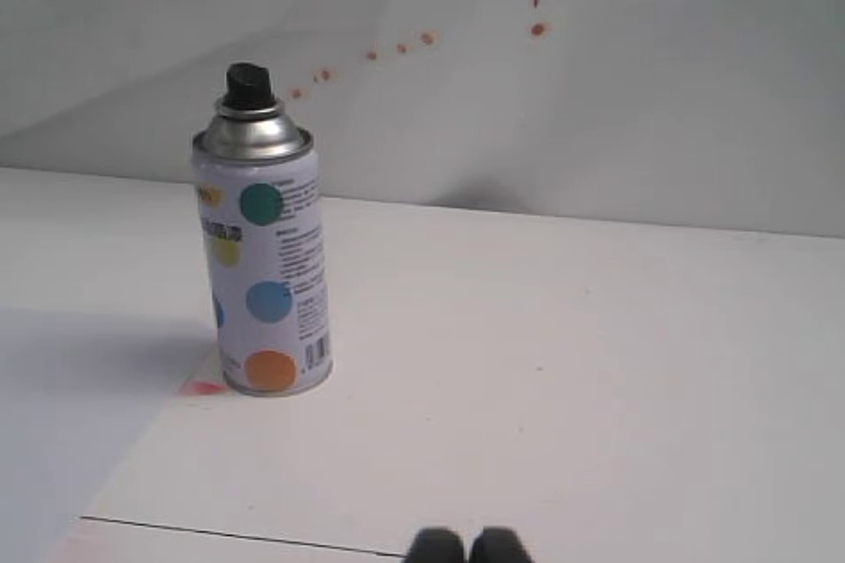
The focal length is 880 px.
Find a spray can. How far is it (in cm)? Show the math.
Pixel: (254, 161)
Endpoints: (242, 62), (286, 393)
Size in the image = sqrt((286 - 242)^2 + (393 - 62)^2) = 334 px
Real size ≈ 17.0 cm
Distance = focal length * real size / size in the image = 880 * 17.0 / 334 = 44.8 cm
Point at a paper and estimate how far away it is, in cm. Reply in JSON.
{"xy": [16, 405], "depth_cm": 46.9}
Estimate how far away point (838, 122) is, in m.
0.64
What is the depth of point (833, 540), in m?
0.40
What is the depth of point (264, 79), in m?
0.42
